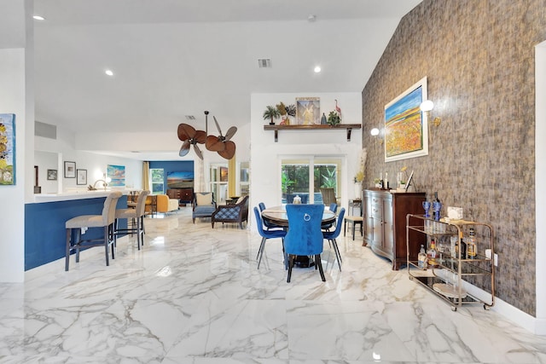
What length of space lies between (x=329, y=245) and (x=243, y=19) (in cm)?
380

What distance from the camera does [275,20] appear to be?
4.00m

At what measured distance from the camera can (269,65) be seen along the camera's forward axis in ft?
16.5

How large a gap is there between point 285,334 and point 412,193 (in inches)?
98.5

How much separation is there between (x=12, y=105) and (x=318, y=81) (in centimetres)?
475

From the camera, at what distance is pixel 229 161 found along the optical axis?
9.54 metres

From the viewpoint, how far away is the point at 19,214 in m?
3.12

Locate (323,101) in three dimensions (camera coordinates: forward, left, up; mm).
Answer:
(5977, -1112, 1757)

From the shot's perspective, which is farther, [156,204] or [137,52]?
[156,204]

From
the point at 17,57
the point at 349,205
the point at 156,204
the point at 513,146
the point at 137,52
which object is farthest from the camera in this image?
the point at 156,204

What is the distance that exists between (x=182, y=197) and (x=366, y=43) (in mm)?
11093

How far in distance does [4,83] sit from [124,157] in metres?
9.38

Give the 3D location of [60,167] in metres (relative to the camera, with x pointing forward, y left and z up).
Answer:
(8.16, 6.37, 0.43)

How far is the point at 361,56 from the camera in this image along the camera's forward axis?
194 inches

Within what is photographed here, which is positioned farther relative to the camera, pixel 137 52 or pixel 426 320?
pixel 137 52

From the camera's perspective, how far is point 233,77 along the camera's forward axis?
5430 millimetres

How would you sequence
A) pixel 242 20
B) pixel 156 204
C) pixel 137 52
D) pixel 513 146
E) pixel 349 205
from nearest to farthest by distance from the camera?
pixel 513 146 < pixel 242 20 < pixel 137 52 < pixel 349 205 < pixel 156 204

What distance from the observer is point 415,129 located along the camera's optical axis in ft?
12.4

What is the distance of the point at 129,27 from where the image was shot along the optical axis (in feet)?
13.7

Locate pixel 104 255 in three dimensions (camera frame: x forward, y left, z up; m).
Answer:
(4.26, 2.63, -1.15)

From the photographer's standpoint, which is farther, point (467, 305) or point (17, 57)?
point (17, 57)

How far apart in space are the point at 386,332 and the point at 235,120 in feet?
21.4

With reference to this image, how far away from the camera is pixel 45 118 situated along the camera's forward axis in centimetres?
728
